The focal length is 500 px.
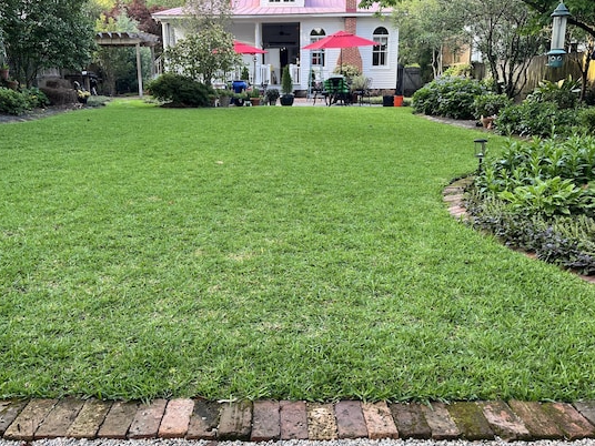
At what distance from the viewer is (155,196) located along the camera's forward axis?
4.41 m

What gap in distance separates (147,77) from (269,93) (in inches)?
400

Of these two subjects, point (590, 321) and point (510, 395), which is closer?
point (510, 395)

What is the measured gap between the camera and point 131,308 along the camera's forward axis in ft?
8.06

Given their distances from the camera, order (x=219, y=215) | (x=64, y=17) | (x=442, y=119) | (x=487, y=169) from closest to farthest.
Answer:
(x=219, y=215) → (x=487, y=169) → (x=442, y=119) → (x=64, y=17)

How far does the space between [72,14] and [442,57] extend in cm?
1506

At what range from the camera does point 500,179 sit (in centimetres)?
451

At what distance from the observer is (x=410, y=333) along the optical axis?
2.28 metres

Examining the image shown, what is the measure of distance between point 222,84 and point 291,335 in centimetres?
1819

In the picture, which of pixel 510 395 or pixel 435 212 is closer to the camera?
pixel 510 395

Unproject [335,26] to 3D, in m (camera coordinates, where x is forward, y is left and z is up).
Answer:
(21.01, -1.62, 8.37)

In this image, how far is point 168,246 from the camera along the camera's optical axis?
3257 millimetres

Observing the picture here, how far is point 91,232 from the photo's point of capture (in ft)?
11.4

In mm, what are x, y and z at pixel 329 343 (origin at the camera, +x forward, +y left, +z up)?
(2200, -138, -528)

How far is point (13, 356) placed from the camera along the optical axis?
2.06 meters

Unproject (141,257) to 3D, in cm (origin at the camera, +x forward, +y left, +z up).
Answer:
(307, 97, -22)

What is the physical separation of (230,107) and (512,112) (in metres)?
8.08

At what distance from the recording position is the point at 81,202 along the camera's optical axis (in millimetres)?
4176

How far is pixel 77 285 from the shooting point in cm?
268

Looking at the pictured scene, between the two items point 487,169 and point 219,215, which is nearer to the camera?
point 219,215

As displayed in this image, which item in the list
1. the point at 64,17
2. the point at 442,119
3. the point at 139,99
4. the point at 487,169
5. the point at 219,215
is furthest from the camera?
the point at 139,99

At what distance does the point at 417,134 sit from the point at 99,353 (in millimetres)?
7235

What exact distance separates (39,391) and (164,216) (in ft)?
6.91
